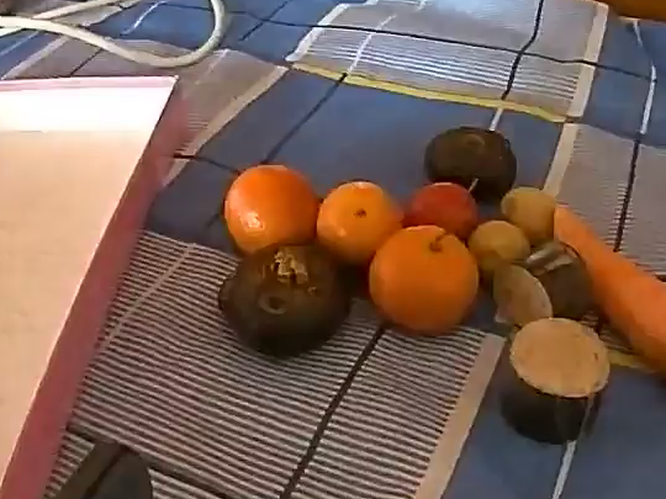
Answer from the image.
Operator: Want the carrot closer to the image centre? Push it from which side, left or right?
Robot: Right
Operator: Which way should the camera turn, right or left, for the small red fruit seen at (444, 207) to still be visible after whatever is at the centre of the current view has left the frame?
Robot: Right
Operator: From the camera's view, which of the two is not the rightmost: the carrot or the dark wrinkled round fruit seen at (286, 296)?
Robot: The dark wrinkled round fruit
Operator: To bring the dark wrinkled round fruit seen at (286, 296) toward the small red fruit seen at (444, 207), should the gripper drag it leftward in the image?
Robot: No
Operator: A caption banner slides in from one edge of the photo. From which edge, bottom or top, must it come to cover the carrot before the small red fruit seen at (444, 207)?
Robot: Bottom
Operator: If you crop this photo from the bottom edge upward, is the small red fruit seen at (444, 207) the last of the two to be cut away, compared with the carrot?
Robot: Yes
